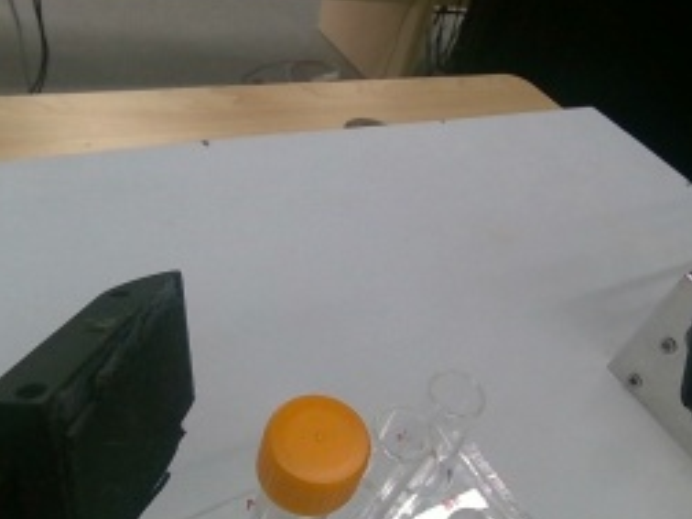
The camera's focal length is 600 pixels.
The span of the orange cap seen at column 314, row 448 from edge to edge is 1.9 cm.
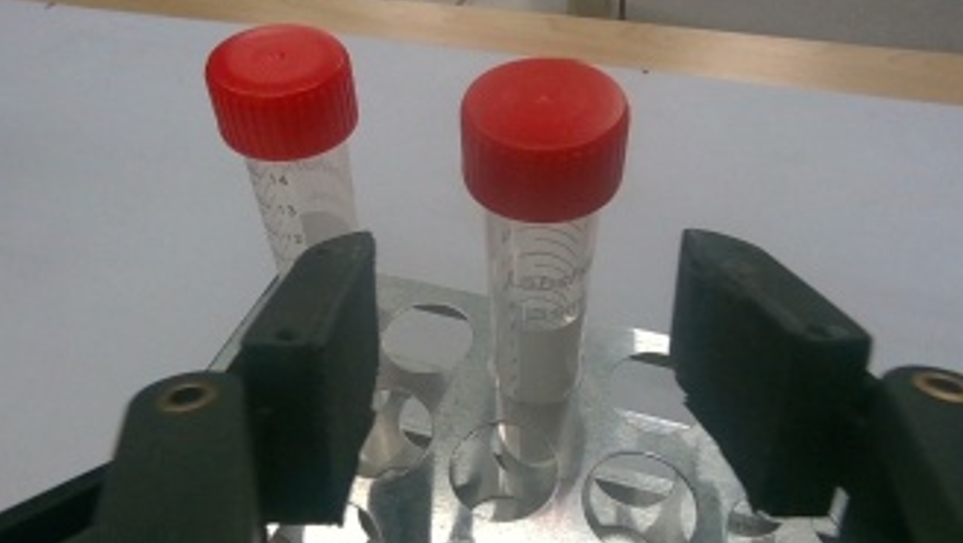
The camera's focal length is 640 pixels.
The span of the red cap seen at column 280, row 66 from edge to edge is 2.0 cm.
